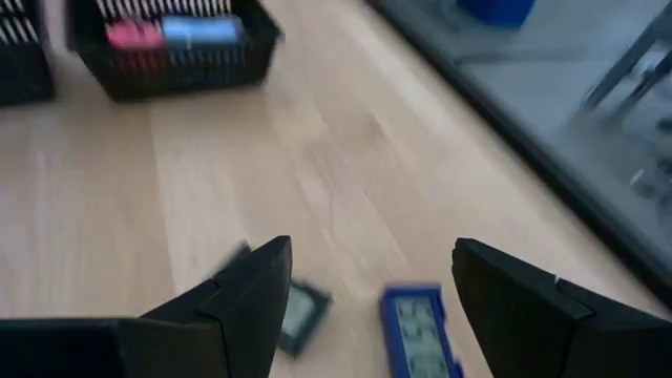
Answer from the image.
Prompt: Checking: how far is the spot at pixel (x=399, y=184) from my camera right now?
a) 265 millimetres
b) 131 millimetres
Response: a) 265 millimetres

Prompt: Camera distance of the spot at pixel (x=468, y=351)?
a) 125 millimetres
b) 189 millimetres
Response: b) 189 millimetres

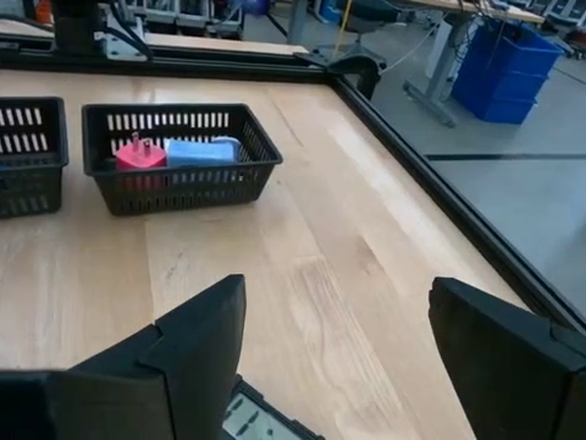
Prompt: Checking: how far is the spot at pixel (x=296, y=55) from my camera right now?
a) 1216 millimetres
b) 653 millimetres
Response: b) 653 millimetres

Prompt: Camera distance of the spot at pixel (x=65, y=172)?
a) 239 millimetres
b) 351 millimetres
Response: b) 351 millimetres

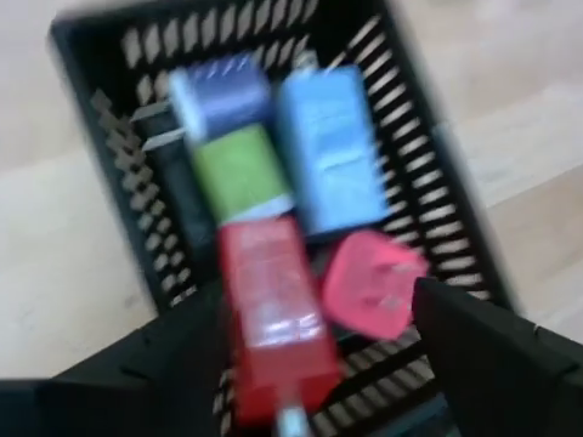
Prompt: Checking: how far is the spot at pixel (x=11, y=409) from my camera right now?
a) 35 millimetres
b) 49 millimetres
Response: a) 35 millimetres

Prompt: Camera distance of the spot at pixel (x=395, y=288)?
a) 68 millimetres
b) 302 millimetres
c) 32 millimetres
d) 143 millimetres
Response: d) 143 millimetres

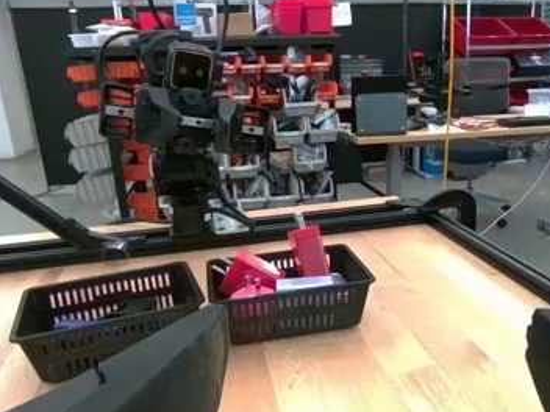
Prompt: Checking: how far is the spot at pixel (x=141, y=245) from my camera right now?
a) 713 millimetres
b) 1127 millimetres
c) 451 millimetres
d) 286 millimetres
Response: a) 713 millimetres

Prompt: Camera distance of the spot at pixel (x=222, y=345)?
a) 65 millimetres
b) 100 millimetres
c) 155 millimetres
Response: b) 100 millimetres

